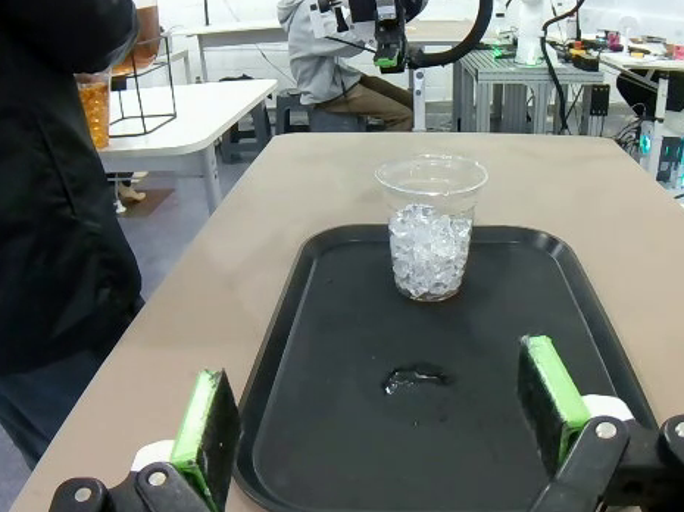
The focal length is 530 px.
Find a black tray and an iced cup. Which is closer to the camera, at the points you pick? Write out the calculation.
Black tray: at (336, 452), depth: about 30.4 cm
Iced cup: at (440, 242), depth: about 40.8 cm
Comparison: 30.4 < 40.8
Closer: black tray
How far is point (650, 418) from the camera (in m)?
0.291
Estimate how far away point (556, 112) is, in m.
2.414
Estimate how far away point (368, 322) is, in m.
0.426
